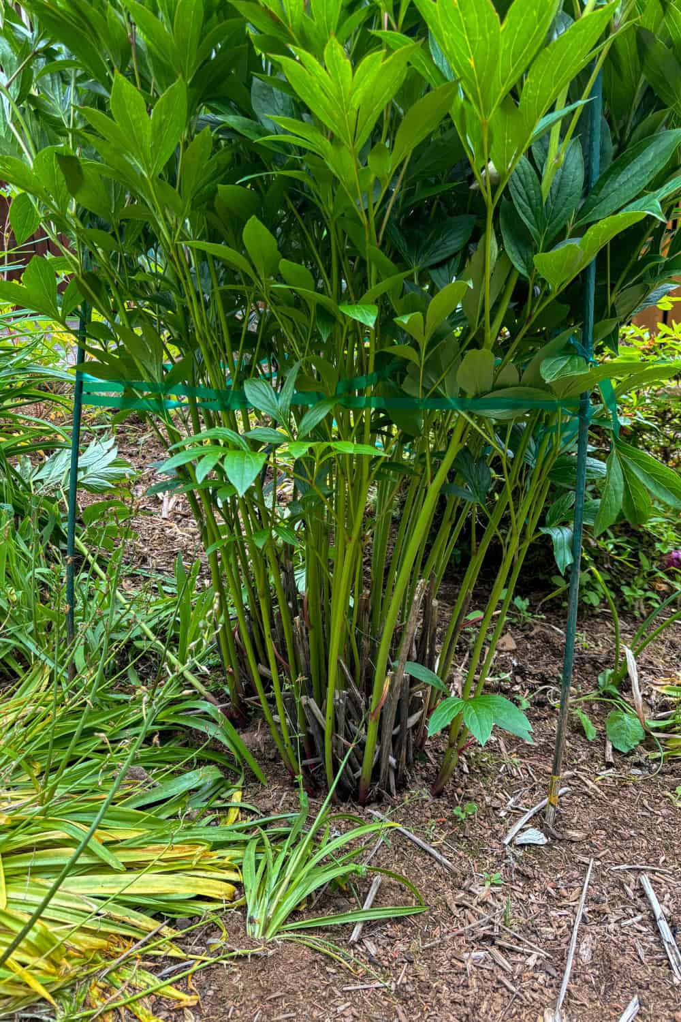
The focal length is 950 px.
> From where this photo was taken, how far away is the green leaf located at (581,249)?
88.2 cm.
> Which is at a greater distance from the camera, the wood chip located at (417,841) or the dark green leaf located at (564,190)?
The wood chip.
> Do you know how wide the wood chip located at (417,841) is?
0.9 cm.
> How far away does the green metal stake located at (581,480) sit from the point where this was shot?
108.3 cm.
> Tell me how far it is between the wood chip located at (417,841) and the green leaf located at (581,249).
70.8 cm.
